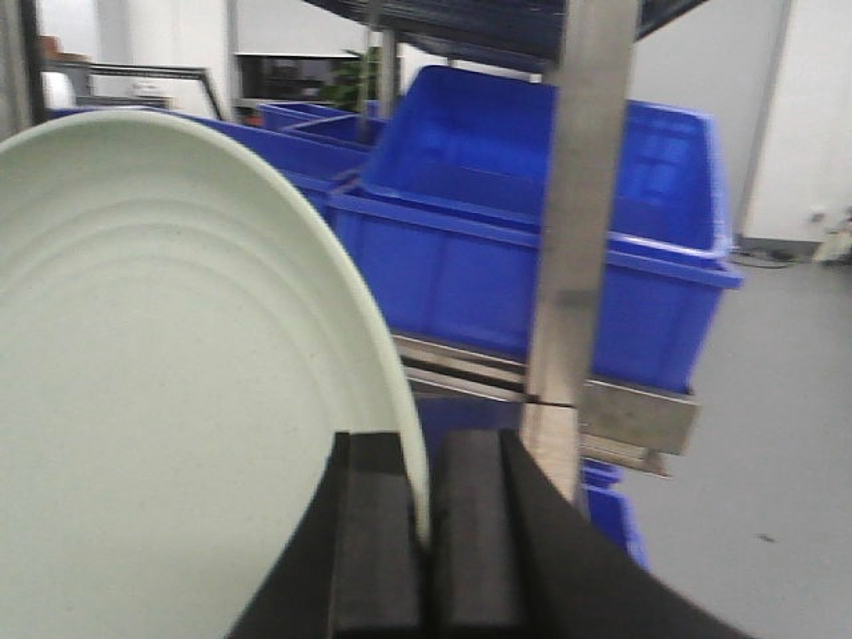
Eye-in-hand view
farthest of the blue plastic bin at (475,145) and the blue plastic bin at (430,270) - The blue plastic bin at (475,145).
